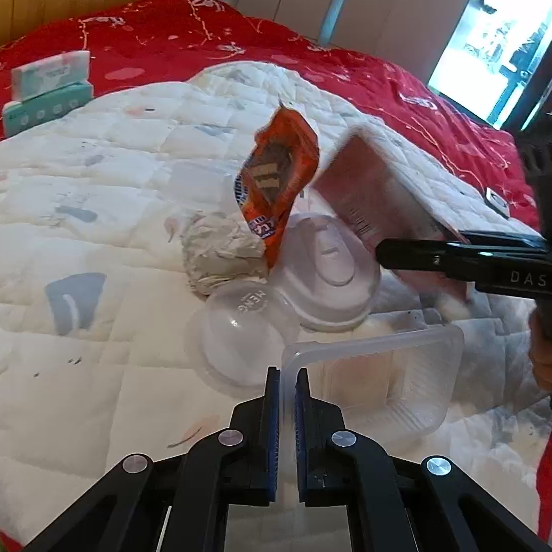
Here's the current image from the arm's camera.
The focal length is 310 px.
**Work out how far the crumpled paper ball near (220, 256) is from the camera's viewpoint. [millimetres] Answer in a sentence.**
The crumpled paper ball near (220, 256) sits 171 mm from the camera.

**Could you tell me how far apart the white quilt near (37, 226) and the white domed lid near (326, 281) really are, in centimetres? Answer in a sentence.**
Going straight from the white quilt near (37, 226) to the white domed lid near (326, 281) covers 22.7 cm.

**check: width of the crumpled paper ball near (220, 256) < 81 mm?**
yes

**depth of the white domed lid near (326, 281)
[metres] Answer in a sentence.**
The estimated depth of the white domed lid near (326, 281) from the camera is 0.204 m.

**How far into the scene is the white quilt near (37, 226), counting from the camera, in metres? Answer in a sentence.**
The white quilt near (37, 226) lies at roughly 0.175 m from the camera.

